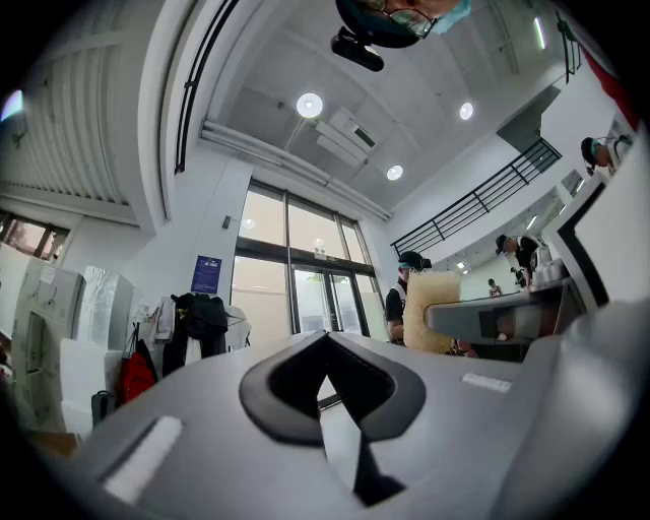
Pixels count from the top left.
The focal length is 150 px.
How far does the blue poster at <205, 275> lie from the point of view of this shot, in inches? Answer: The blue poster at <205, 275> sits about 60.1 in away.
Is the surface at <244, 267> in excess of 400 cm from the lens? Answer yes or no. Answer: no
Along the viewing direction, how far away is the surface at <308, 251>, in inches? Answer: About 122.2 in.
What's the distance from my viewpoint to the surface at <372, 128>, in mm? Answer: 3571 mm from the camera.
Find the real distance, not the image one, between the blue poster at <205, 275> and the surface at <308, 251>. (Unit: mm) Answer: Looks like 1937 mm.
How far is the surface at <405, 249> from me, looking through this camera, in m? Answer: Maybe 4.879 m.
